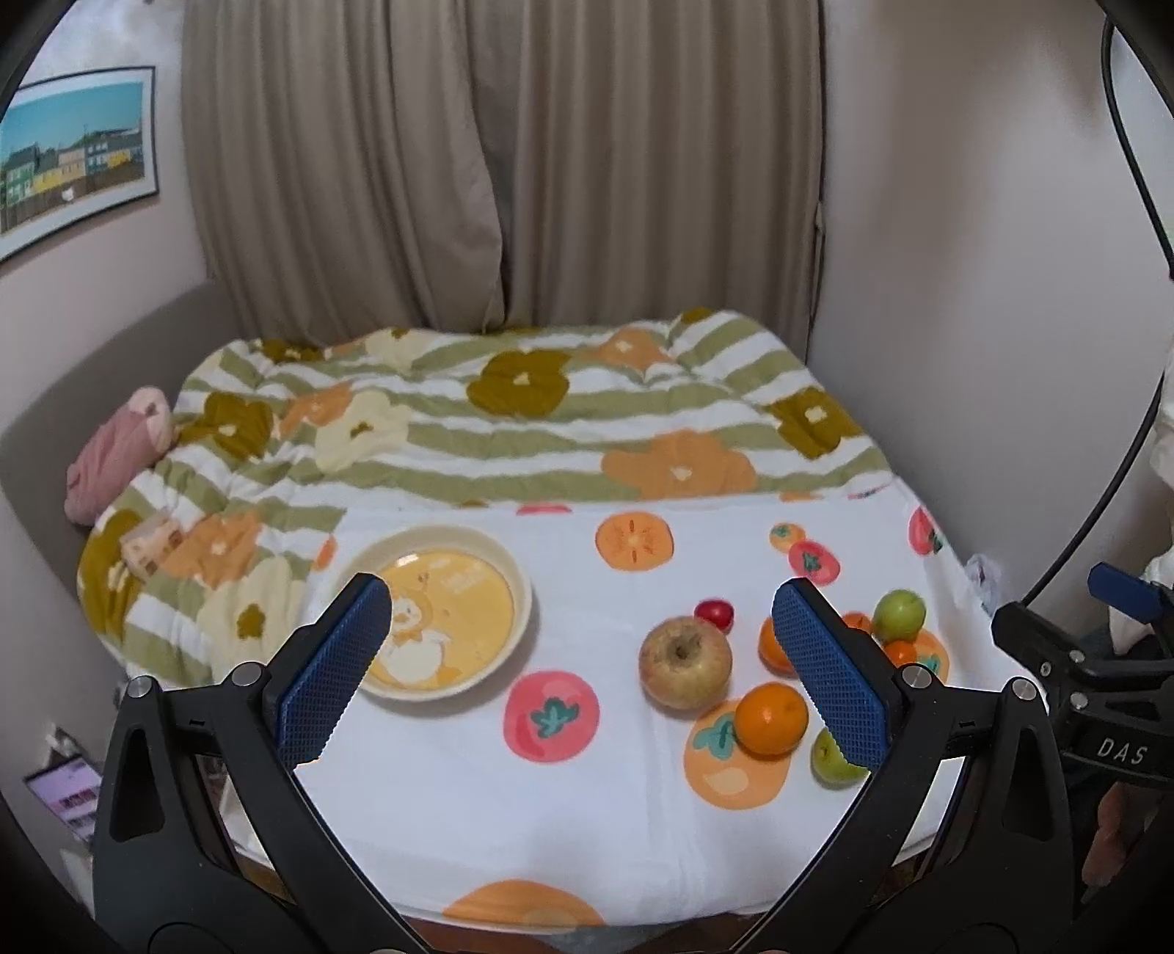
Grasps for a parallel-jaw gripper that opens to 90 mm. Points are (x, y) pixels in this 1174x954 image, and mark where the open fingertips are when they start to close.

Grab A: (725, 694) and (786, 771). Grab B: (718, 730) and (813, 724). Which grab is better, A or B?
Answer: B

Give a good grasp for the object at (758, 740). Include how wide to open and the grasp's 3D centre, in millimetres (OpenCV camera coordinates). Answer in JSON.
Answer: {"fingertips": [[724, 710], [808, 735]], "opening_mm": 73, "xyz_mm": [140, 211, 279]}

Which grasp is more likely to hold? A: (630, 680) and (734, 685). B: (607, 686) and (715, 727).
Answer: A

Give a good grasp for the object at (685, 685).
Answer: [[629, 652], [737, 682]]

